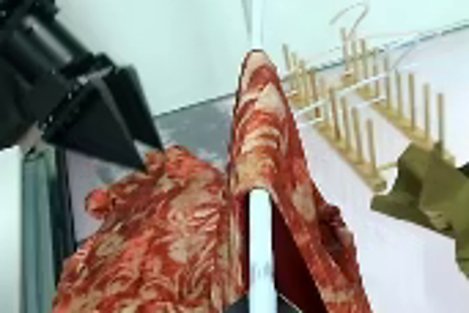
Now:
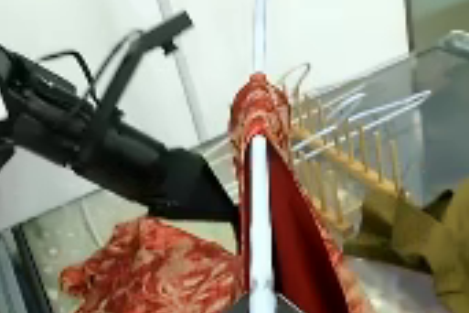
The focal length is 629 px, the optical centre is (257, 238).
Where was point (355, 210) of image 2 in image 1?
[390, 164]
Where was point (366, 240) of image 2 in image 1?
[394, 197]
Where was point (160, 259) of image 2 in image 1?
[179, 188]
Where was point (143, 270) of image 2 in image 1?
[160, 197]
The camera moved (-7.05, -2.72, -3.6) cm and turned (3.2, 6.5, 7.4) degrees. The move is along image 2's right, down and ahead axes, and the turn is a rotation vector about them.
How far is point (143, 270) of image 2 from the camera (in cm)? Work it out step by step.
Match in image 1: (160, 197)
Lens distortion: small
With the camera's turn undone = (160, 197) rotated by (-3.2, -6.5, -7.4) degrees = (83, 249)
Disparity in x = 83 - 143 = -60 px
Pixels from centre = 83 - 257 = -174 px
Depth = (focal length * move right - pixels from centre * move ahead) / disparity = (629 * (-7.05) - (-174) * (-3.6)) / (-60) = (-4434.45 - 626.4) / (-60) = -5060.85 / (-60) = 84.3 cm
